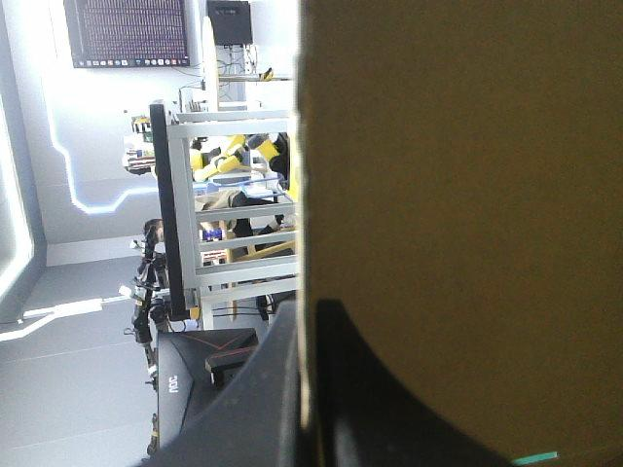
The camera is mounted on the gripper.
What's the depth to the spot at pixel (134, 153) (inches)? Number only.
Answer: 104.0
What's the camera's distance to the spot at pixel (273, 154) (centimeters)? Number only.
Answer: 335.5
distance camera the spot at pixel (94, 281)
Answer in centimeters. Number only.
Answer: 428.0
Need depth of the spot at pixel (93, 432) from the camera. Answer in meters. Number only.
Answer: 2.860
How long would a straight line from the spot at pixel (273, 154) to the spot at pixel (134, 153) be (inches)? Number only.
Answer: 39.5
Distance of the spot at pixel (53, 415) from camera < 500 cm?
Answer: yes
